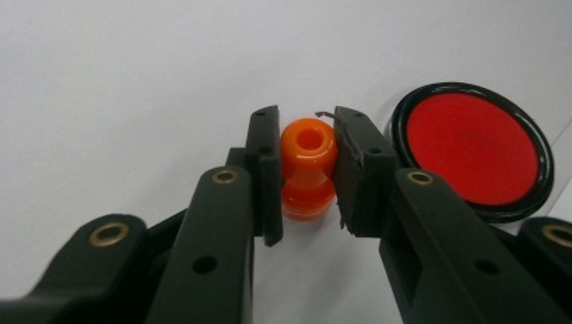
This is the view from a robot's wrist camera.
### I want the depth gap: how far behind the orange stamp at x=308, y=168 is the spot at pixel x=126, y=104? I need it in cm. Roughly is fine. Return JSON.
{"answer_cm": 4}

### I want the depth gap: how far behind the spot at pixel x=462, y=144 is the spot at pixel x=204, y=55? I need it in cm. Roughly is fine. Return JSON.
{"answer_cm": 3}

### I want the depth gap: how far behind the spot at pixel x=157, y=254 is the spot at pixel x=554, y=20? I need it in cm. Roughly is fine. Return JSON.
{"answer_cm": 12}

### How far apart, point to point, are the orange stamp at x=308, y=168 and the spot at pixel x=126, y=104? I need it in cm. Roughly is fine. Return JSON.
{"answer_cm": 10}

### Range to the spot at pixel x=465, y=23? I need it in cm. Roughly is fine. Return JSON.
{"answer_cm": 18}

